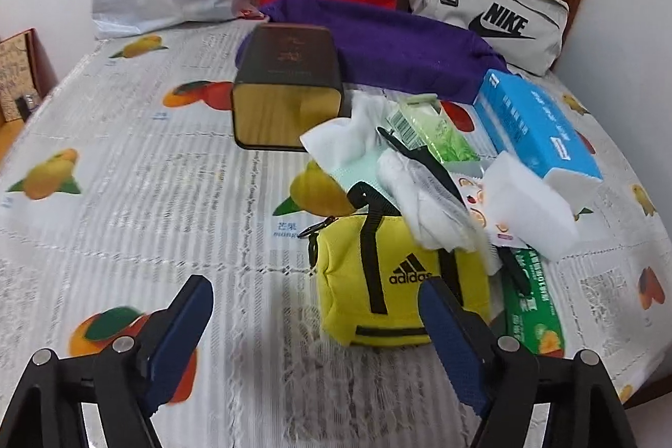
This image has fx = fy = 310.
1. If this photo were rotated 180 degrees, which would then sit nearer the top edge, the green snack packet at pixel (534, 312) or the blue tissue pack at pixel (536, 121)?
The green snack packet
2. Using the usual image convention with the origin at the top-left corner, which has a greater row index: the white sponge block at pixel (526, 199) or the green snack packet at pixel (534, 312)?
The green snack packet
